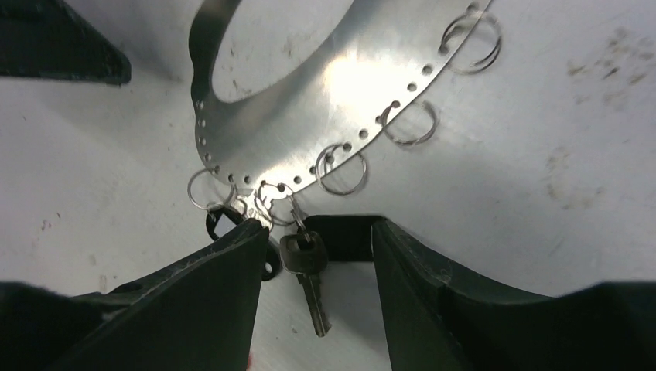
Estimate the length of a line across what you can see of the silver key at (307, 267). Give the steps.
Real size ≈ 4.9 cm
Opposite edges: (296, 234), (328, 329)
Size in the image = √((328 - 296)² + (329 - 234)²) = 100 px
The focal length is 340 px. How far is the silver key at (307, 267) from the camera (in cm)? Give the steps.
Distance = focal length · real size / size in the image = 340 · 4.9 / 100 = 16.7 cm
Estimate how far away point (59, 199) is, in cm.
21.9
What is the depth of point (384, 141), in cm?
15.2
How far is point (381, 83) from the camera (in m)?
0.15
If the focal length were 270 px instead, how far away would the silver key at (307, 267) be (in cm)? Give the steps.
Distance = focal length · real size / size in the image = 270 · 4.9 / 100 = 13.2 cm
